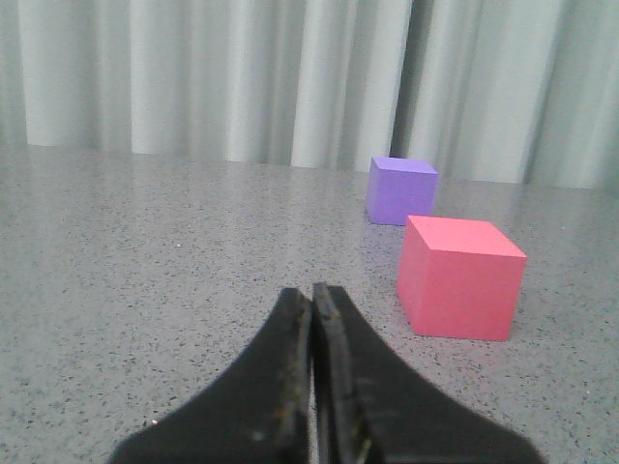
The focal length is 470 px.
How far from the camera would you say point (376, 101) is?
2.275 feet

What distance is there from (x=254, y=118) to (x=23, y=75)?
313 millimetres

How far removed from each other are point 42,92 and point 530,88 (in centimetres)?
68.6

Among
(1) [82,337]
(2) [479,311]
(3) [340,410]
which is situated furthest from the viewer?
(2) [479,311]

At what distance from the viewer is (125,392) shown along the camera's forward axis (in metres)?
0.234

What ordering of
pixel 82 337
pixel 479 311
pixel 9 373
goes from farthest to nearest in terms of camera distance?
pixel 479 311 → pixel 82 337 → pixel 9 373

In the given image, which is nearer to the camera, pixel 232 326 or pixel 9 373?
pixel 9 373

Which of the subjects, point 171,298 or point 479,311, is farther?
point 171,298

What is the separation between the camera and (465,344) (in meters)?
0.300

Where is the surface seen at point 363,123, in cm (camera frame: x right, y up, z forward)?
(7.9, 13.1, 70.9)

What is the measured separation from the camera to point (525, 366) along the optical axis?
0.930ft

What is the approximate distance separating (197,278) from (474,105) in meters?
0.543

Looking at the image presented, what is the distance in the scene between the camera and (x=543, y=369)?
0.283 metres

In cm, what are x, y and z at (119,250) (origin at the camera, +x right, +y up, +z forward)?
(-15.3, -3.2, 38.2)

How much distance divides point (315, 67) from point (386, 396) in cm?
63.6

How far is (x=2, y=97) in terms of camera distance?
67.7 centimetres

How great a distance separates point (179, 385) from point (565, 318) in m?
0.270

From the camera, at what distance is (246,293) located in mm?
335

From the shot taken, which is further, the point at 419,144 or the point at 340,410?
the point at 419,144

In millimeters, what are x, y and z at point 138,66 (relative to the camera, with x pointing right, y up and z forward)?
(-236, 198, 656)

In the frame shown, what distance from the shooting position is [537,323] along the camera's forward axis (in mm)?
332

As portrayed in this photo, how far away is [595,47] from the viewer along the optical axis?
692mm

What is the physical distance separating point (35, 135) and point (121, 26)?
195 mm
